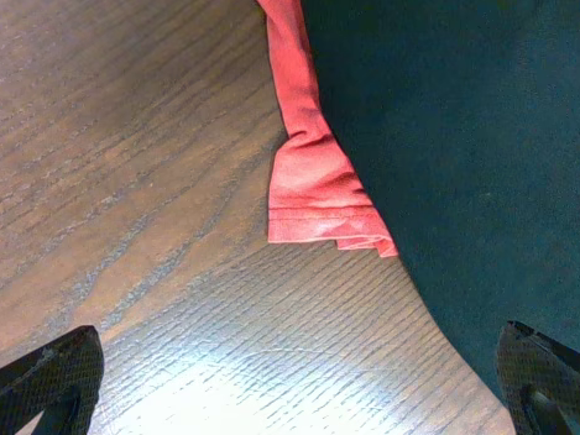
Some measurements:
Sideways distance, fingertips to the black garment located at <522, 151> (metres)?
right by 0.136 metres

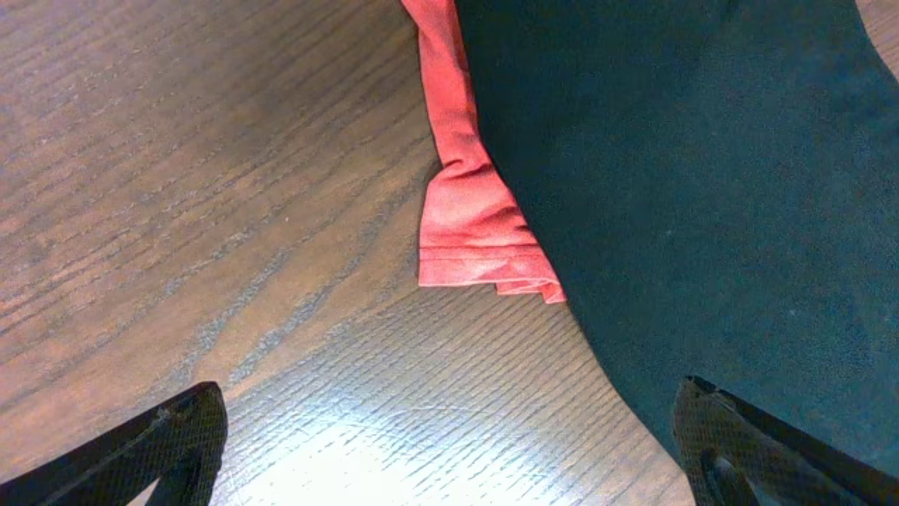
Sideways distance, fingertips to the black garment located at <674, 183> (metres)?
right by 0.120 metres

